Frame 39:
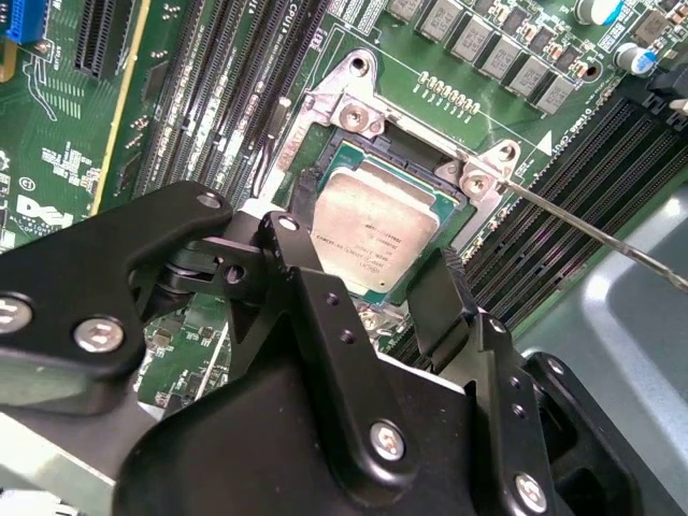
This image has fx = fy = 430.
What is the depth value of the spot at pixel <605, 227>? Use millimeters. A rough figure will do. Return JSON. {"answer_mm": 154}
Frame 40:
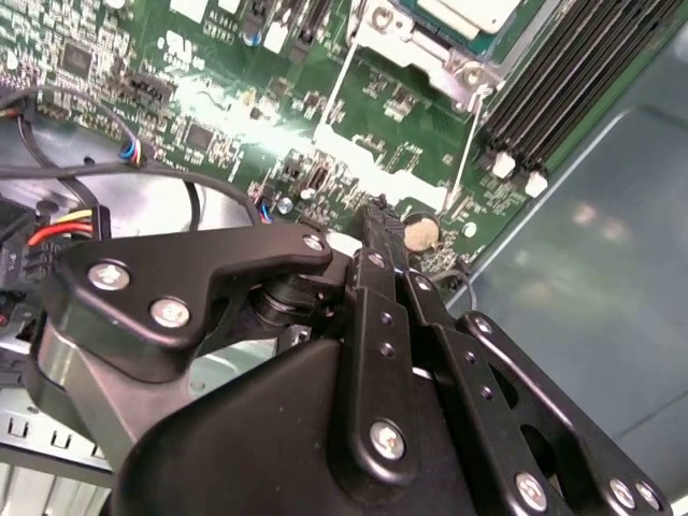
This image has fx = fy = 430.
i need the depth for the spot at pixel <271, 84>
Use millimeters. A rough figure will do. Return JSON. {"answer_mm": 190}
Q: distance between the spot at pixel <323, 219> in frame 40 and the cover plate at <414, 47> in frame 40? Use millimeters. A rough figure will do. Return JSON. {"answer_mm": 95}
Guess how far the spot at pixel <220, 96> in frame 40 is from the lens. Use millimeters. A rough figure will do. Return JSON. {"answer_mm": 193}
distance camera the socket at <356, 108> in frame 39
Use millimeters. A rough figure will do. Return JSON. {"answer_mm": 128}
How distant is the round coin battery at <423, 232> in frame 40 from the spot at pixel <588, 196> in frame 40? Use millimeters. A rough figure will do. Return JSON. {"answer_mm": 79}
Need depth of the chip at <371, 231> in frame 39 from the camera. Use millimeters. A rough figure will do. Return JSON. {"answer_mm": 148}
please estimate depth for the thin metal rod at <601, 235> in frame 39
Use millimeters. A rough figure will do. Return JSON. {"answer_mm": 103}
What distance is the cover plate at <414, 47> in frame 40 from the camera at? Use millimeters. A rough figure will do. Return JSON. {"answer_mm": 176}
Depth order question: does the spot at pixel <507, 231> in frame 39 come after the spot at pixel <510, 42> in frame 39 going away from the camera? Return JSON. {"answer": true}
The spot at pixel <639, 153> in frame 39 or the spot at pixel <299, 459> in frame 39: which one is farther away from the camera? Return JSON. {"answer": "spot at pixel <639, 153> in frame 39"}
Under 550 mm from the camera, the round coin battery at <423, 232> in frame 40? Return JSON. {"answer": true}
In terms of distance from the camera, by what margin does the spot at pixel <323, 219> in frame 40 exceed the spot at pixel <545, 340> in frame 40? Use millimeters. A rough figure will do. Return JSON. {"answer_mm": 30}
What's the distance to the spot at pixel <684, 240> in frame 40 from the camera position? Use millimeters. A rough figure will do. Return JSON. {"answer_mm": 157}
